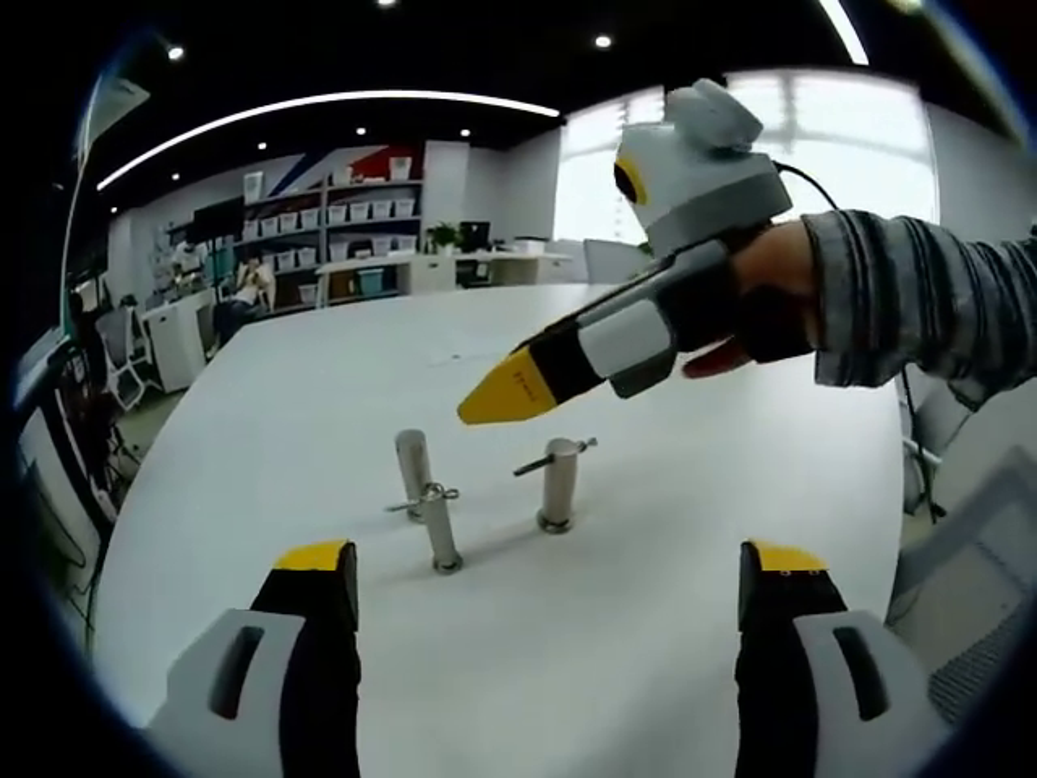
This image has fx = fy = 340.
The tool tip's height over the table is 7.6 cm.
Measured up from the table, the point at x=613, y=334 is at 14.7 cm.
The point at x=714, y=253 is 18.3 cm above the table.
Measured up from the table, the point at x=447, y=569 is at 0.0 cm.
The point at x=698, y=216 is 19.7 cm above the table.
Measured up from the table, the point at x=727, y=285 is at 17.2 cm.
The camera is 18.0 cm above the table.
